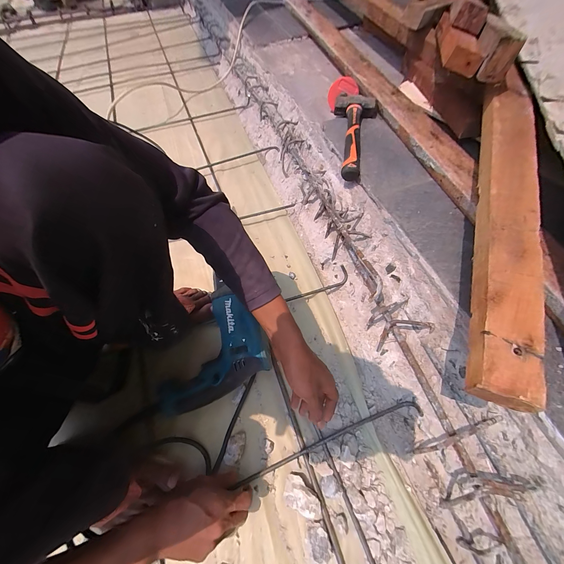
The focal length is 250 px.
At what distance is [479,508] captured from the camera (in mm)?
346

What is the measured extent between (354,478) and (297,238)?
0.492 meters

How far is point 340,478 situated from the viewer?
0.382m

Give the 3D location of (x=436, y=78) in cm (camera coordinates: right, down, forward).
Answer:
(36.5, -48.1, 58.1)

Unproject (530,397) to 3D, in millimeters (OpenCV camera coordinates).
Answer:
(228, 106, 225)

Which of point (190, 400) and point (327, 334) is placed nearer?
point (190, 400)

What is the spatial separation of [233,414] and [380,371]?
27.4 cm

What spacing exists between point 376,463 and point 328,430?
3.31 inches

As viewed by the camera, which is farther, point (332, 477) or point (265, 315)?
point (332, 477)

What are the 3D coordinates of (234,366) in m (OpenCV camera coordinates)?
(-0.077, 0.138, 0.400)

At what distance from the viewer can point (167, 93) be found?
0.932m

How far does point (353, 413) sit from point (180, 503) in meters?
0.283

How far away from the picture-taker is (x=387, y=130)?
1.975 feet

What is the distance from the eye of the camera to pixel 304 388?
0.304m

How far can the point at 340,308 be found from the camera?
1.754 ft

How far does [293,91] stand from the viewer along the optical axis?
0.734 m

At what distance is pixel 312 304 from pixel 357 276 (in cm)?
11.3

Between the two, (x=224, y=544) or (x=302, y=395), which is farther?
(x=224, y=544)

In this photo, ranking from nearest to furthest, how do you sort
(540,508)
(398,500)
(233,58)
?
(540,508) < (398,500) < (233,58)

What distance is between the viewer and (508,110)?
1.302ft

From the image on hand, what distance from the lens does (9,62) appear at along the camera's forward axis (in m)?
0.161

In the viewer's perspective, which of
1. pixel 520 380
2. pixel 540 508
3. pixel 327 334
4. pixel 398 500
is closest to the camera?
pixel 520 380

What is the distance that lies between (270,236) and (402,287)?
338mm
